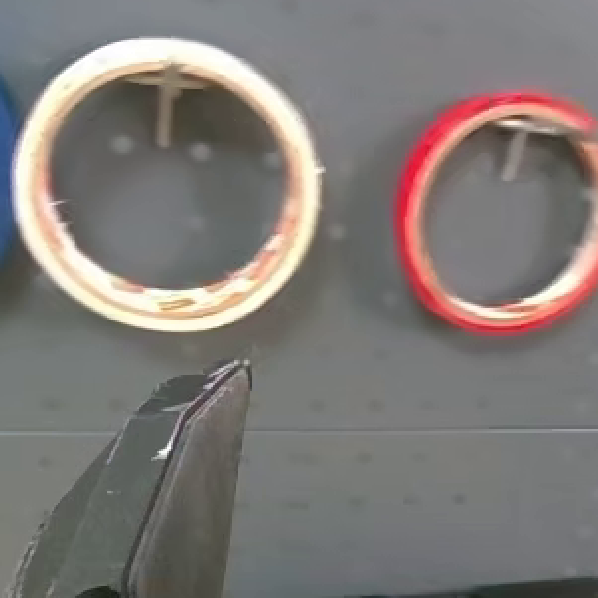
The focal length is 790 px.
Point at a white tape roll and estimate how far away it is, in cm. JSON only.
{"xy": [211, 304], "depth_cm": 26.5}
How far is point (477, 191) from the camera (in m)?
0.298
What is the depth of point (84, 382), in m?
0.284
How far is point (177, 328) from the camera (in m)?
0.263
